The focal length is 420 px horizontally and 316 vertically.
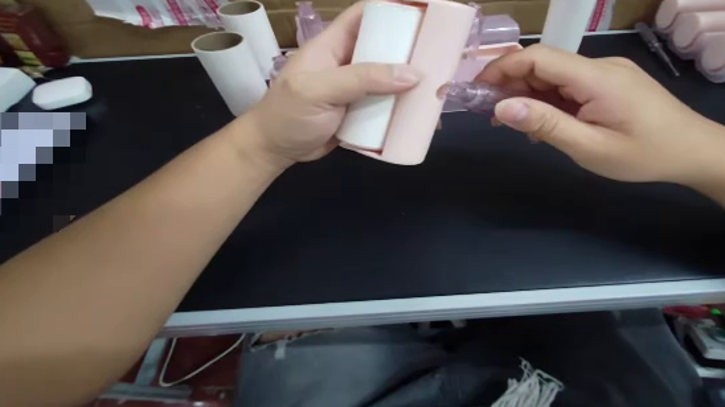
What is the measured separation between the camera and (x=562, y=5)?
0.349m

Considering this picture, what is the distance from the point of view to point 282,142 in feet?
0.729

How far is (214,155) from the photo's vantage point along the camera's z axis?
0.238 m

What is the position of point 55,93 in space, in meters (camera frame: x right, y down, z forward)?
(-0.314, -0.152, 0.448)

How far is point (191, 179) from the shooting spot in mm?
240

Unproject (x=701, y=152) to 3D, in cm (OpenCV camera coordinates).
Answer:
(16.8, -3.1, 18.8)

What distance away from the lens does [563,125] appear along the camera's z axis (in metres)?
0.196

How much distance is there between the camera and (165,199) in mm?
242

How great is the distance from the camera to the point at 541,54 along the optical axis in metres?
0.186

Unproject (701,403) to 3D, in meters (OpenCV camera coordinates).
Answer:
(0.324, 0.246, 0.432)

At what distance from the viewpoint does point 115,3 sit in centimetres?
43.5

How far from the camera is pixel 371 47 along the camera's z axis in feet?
0.665
